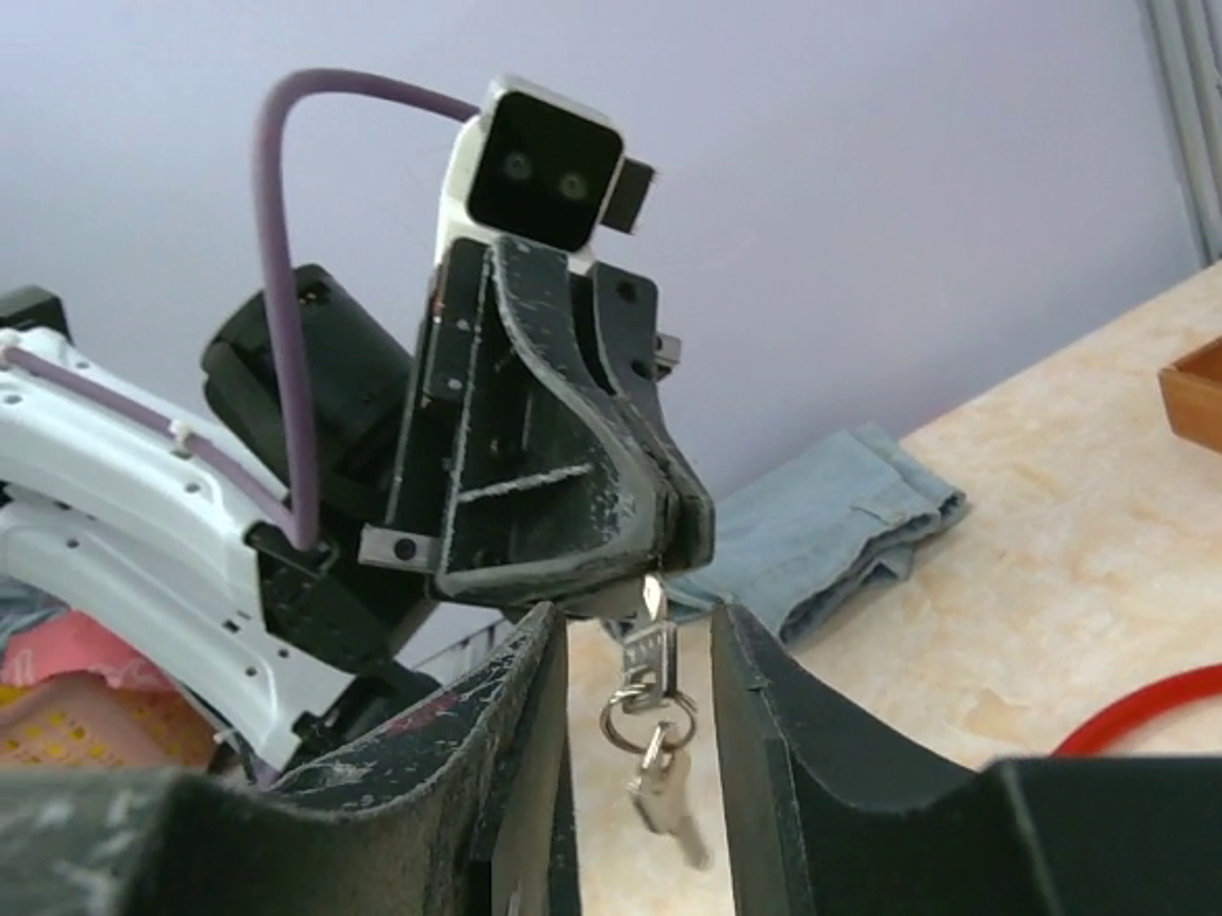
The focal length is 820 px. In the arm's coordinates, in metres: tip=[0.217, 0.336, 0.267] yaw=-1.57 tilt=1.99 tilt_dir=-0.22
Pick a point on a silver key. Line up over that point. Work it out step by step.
Silver key: at (673, 765)
Where the gripper would land: (654, 633)
Error right in the image ≈ -0.006 m (as if seen from straight overhead; perspective puts the point's pixel right of the landing spot)
Error up in the image ≈ -0.012 m
Image right, in the arm's axes = (cos(yaw), sin(yaw)) = (cos(-1.57), sin(-1.57)) = (0.001, -1.000)
Image up, in the arm's axes = (-sin(yaw), cos(yaw)) = (1.000, 0.001)
Move = error right × image right + error up × image up = -0.006 × (0.001, -1.000) + (-0.012) × (1.000, 0.001) = (-0.012, 0.006) m
New position = tip + move = (0.217, 0.336) + (-0.012, 0.006) = (0.205, 0.342) m
Distance to move = √((-0.012)² + 0.006²) = 0.013 m
Already lined up (within 0.02 m)? 0.013 < 0.02, so yes
